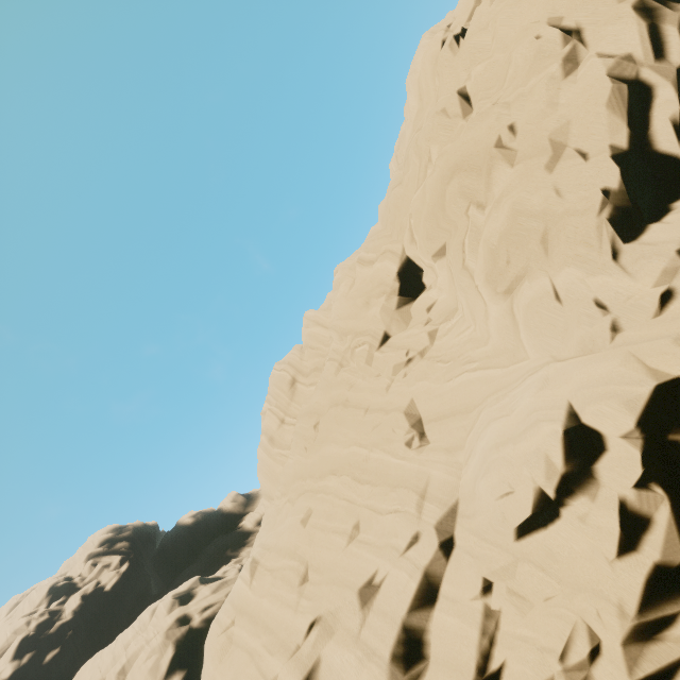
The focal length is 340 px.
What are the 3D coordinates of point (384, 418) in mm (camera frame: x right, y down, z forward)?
(2099, 3718, 16188)

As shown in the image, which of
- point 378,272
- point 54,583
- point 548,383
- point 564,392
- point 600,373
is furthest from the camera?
point 54,583

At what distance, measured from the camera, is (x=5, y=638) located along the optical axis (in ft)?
174

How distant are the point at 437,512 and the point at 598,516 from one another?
4488 millimetres

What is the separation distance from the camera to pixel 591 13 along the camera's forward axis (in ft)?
34.9

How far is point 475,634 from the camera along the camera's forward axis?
29.7 feet

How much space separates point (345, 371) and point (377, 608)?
37.9 feet

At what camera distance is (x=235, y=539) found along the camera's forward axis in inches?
2970

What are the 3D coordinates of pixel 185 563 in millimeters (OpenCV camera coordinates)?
(-32794, 47445, 72125)

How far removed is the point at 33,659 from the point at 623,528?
263 ft

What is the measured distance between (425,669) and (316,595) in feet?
13.1

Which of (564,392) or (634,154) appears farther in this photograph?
(634,154)

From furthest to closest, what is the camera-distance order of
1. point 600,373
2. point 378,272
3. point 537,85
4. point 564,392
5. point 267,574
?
point 378,272 → point 267,574 → point 537,85 → point 564,392 → point 600,373

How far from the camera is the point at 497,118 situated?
11.8 m

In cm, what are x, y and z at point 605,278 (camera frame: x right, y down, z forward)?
(711, -164, 912)

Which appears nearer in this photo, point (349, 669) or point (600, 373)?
point (600, 373)

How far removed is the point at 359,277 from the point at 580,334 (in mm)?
12582

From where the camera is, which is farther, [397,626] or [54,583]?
[54,583]

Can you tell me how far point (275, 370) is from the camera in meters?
28.7

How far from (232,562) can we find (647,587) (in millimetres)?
73502

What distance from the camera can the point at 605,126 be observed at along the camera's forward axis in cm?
966

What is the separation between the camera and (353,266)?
20.9m

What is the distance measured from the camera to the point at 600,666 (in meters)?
7.70
